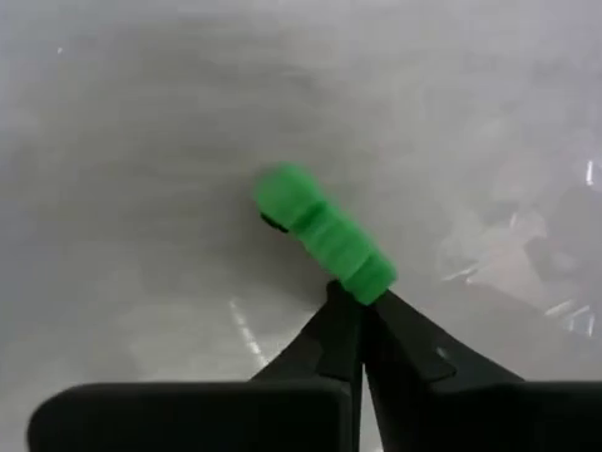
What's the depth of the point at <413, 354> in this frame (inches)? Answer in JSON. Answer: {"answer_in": 2.6}
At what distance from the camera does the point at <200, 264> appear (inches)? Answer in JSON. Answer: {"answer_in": 4.1}
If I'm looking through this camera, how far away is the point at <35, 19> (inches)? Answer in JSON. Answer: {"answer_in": 2.9}
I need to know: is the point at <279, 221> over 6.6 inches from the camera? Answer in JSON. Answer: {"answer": false}
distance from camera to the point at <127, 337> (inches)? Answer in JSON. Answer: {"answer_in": 4.3}
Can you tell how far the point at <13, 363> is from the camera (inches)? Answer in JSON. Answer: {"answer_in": 4.0}
